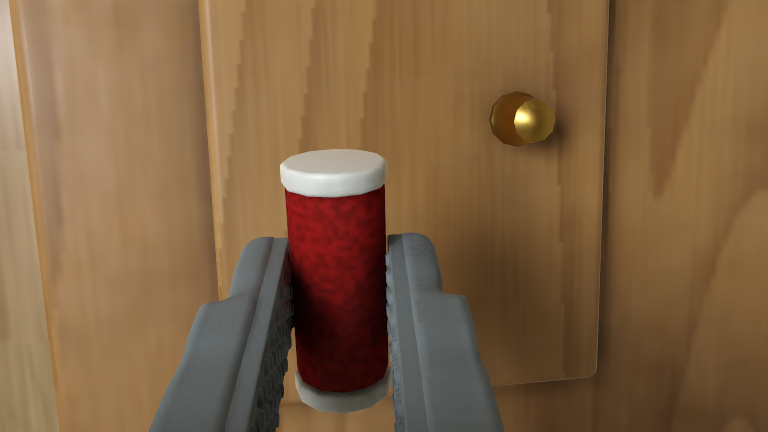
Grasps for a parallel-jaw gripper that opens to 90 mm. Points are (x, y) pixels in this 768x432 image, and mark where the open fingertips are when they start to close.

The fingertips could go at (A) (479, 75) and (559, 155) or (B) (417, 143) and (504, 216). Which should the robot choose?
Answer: A

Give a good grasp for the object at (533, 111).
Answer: [[509, 173], [524, 63]]

